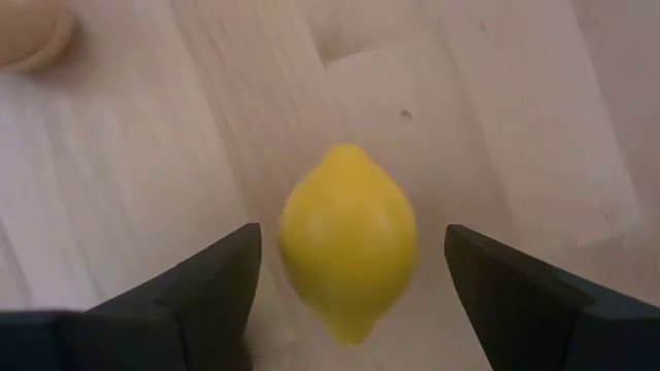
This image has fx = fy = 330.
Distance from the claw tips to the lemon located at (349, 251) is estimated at 1.8 centimeters.
